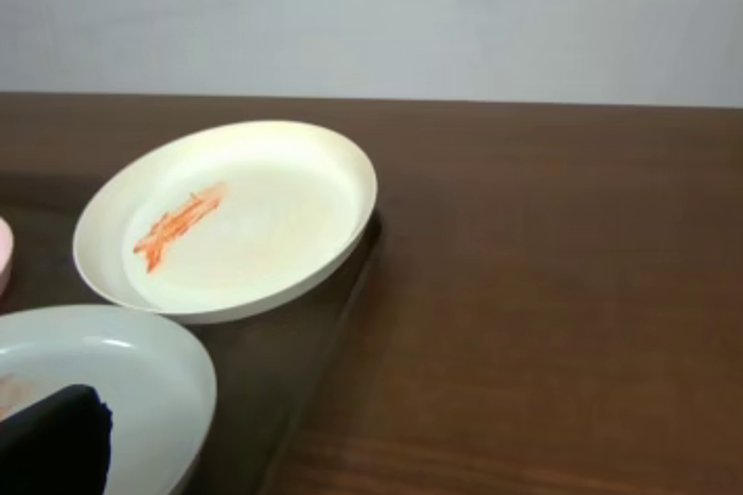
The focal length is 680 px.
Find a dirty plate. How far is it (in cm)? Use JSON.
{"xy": [222, 226], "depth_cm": 44.1}
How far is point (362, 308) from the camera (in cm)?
38.3
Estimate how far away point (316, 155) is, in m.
0.483
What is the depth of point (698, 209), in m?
0.452
